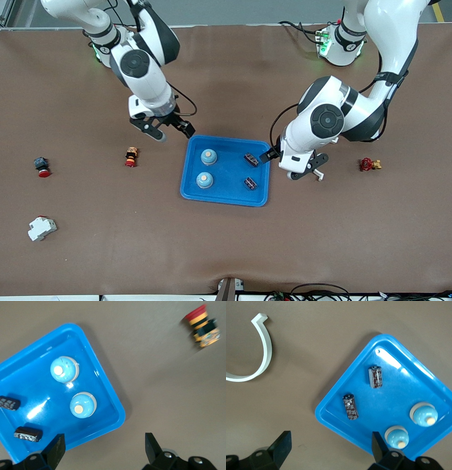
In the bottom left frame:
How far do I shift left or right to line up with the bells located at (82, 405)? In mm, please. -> 59 millimetres left
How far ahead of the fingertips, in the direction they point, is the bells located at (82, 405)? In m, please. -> approximately 0.151 metres
